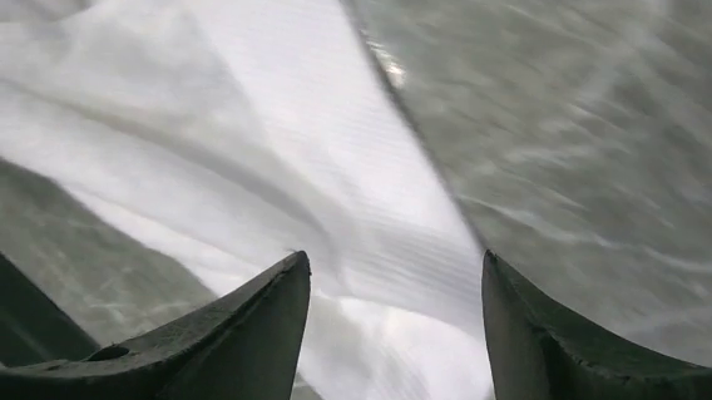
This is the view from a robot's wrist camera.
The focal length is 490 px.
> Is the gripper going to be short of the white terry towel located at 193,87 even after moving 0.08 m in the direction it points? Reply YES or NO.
YES
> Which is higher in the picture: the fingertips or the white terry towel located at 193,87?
In the picture, the white terry towel located at 193,87 appears higher than the fingertips.
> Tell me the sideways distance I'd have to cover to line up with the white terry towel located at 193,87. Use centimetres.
My estimate is 12.1 cm to the left.
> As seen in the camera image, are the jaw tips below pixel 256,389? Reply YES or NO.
NO.
